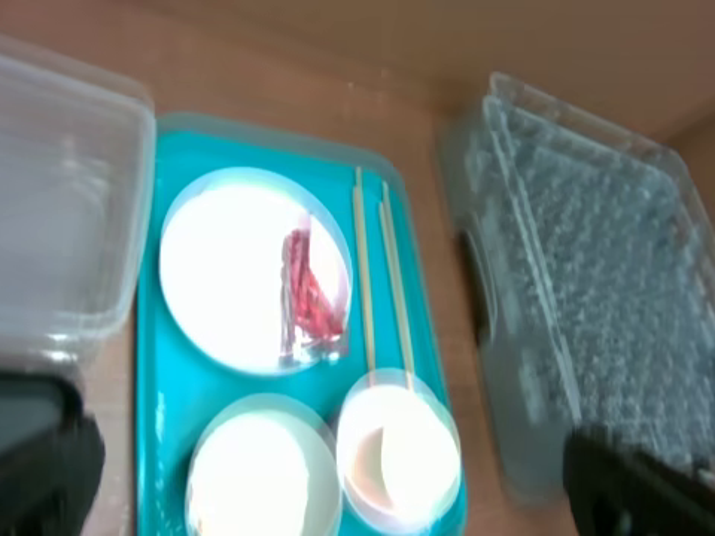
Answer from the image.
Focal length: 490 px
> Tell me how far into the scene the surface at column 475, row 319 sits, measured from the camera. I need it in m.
0.594 m.
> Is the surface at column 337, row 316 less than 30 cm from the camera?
Nope.
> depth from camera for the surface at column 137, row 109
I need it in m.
0.341 m.
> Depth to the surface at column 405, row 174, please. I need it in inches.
24.4 in.
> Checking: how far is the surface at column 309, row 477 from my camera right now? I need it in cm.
39.3 cm.
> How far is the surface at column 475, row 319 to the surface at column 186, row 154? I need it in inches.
14.8 in.
